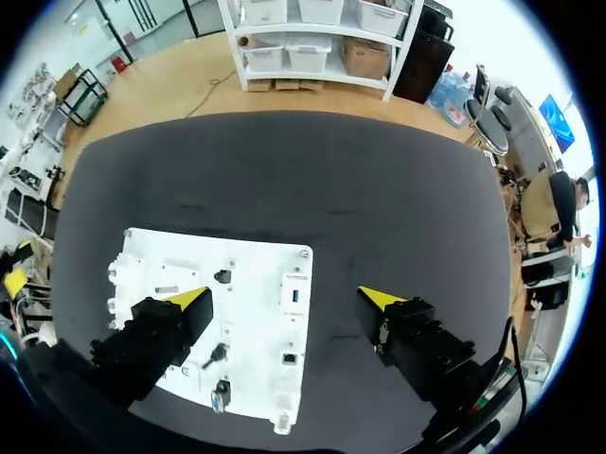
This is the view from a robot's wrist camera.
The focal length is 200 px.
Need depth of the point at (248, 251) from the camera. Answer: It's about 23.6 cm away.
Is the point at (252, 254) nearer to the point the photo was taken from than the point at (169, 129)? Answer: Yes.
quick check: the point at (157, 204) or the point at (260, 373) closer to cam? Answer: That's the point at (260, 373).
